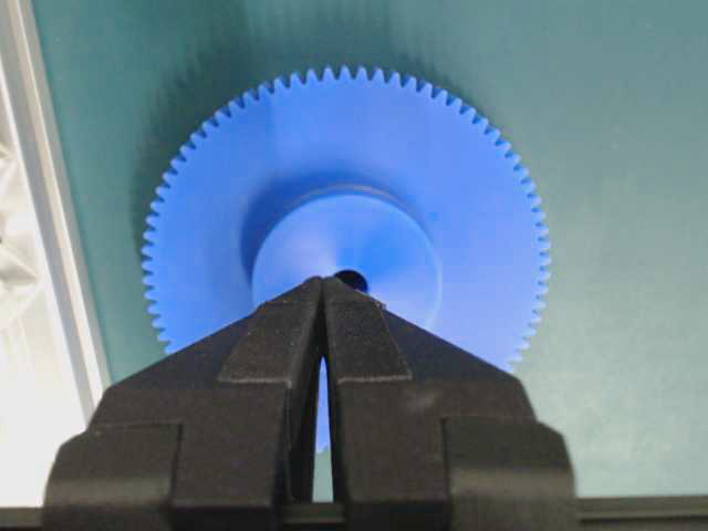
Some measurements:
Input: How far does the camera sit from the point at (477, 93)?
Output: approx. 209 mm
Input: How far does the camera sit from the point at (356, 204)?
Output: approx. 196 mm
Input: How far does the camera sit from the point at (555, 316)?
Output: approx. 230 mm
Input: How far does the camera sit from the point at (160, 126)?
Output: approx. 211 mm
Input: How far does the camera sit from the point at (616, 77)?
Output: approx. 208 mm
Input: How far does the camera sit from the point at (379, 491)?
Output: approx. 79 mm
